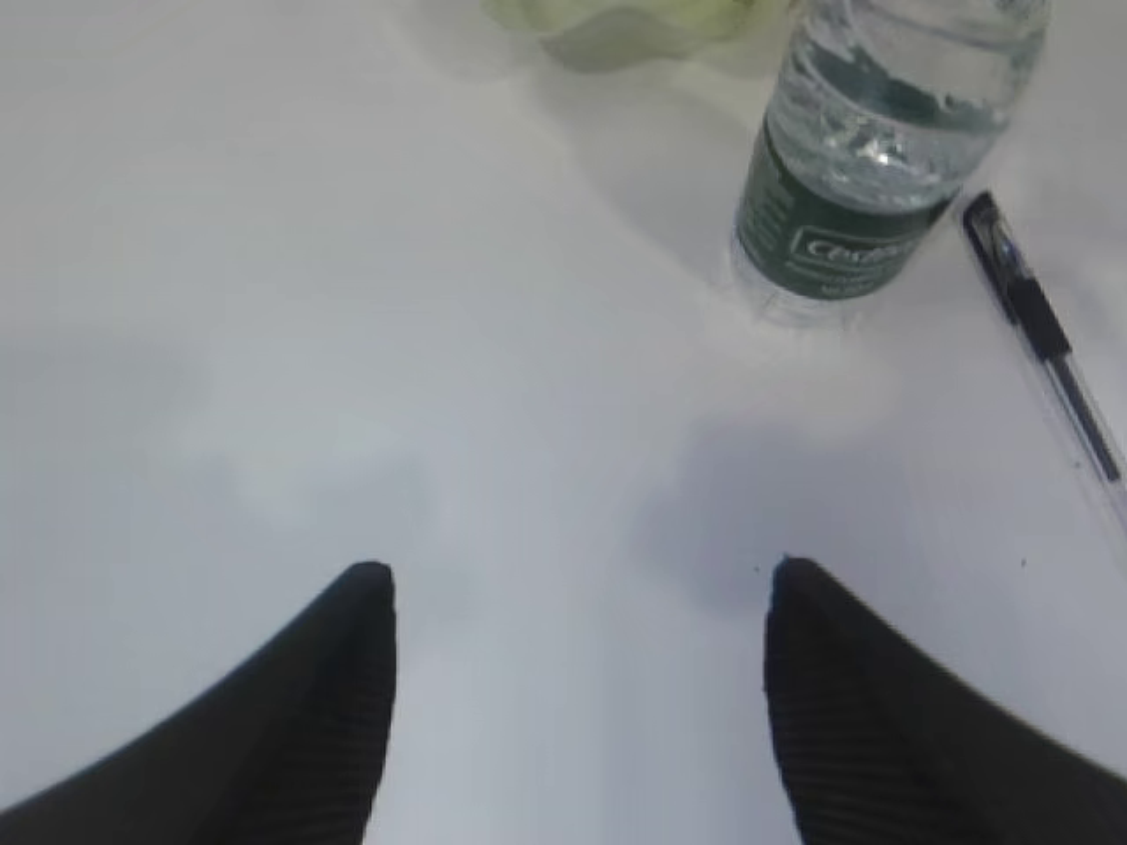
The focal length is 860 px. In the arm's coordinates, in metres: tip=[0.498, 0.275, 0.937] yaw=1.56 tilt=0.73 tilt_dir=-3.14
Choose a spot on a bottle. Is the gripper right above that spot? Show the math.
Bottle: pixel (883, 148)
Spot straight below the gripper: (579, 679)
Error right in the picture ≈ 0.075 m
Error up in the picture ≈ 0.121 m
Picture right, in the arm's axes = (cos(yaw), sin(yaw)) = (cos(1.56), sin(1.56)) = (0.011, 1.000)
Picture up, in the arm's axes = (-sin(yaw), cos(yaw)) = (-1.000, 0.011)
Move = error right * picture right + error up * picture up = 0.075 * (0.011, 1.000) + 0.121 * (-1.000, 0.011) = (-0.120, 0.076) m
Goal = tip + move = (0.498, 0.275) + (-0.120, 0.076) = (0.378, 0.351) m
Length of the move = sqrt((-0.120)^2 + 0.076^2) = 0.142 m
Lined up (within 0.02 m)? 0.142 >= 0.02, so no
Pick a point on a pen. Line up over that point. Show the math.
Pen: pixel (1041, 333)
Spot straight below the gripper: (579, 679)
Error right in the picture ≈ 0.160 m
Error up in the picture ≈ 0.115 m
Picture right, in the arm's axes = (cos(yaw), sin(yaw)) = (cos(1.56), sin(1.56)) = (0.011, 1.000)
Picture up, in the arm's axes = (-sin(yaw), cos(yaw)) = (-1.000, 0.011)
Move = error right * picture right + error up * picture up = 0.160 * (0.011, 1.000) + 0.115 * (-1.000, 0.011) = (-0.113, 0.161) m
Goal = tip + move = (0.498, 0.275) + (-0.113, 0.161) = (0.385, 0.436) m
Length of the move = sqrt((-0.113)^2 + 0.161^2) = 0.197 m
Lined up before the move (within 0.02 m)? 0.197 >= 0.02, so no
